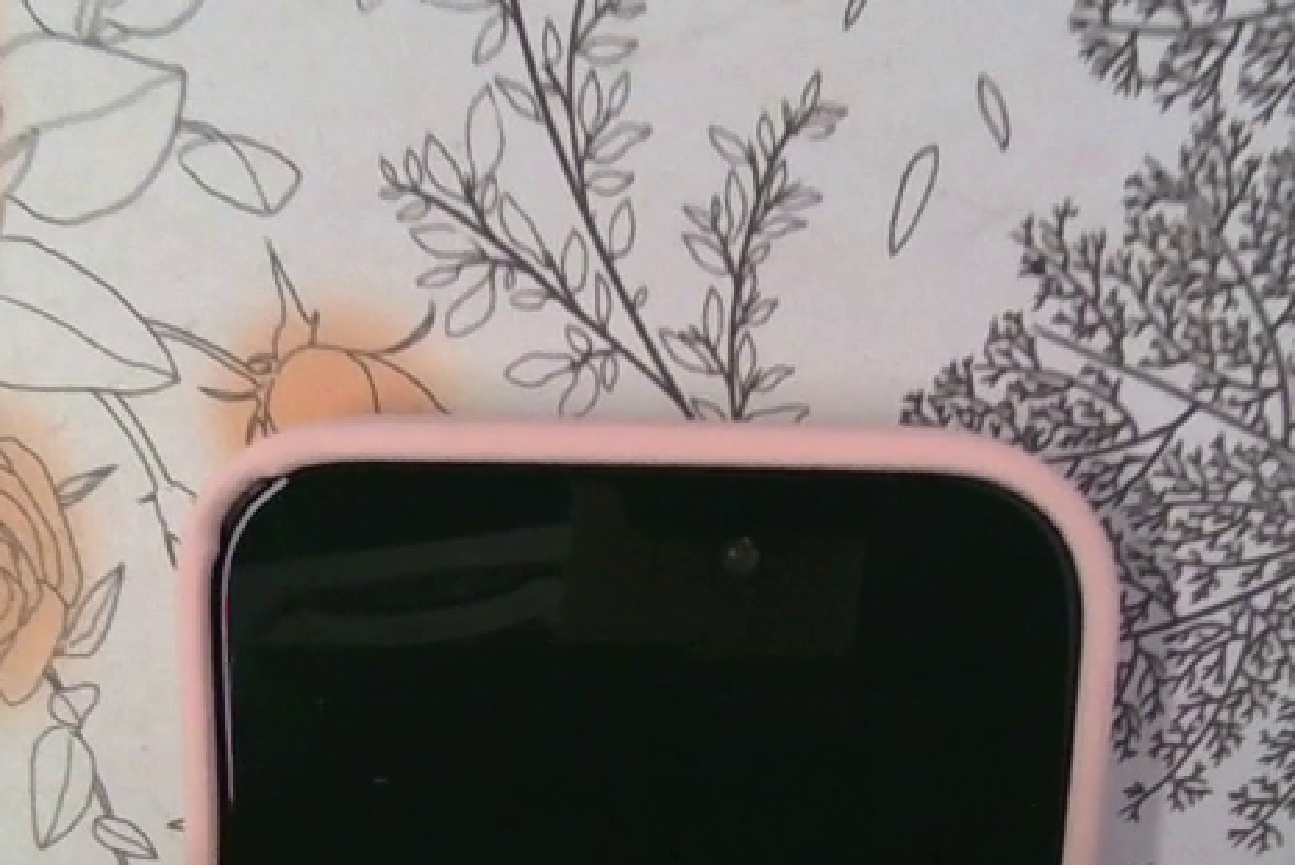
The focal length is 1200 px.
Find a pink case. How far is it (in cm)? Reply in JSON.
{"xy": [354, 440], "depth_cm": 9.3}
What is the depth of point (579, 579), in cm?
9.5
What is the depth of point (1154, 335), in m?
0.103
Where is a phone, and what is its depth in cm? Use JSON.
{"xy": [648, 693], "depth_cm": 9.6}
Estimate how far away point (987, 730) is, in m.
0.097
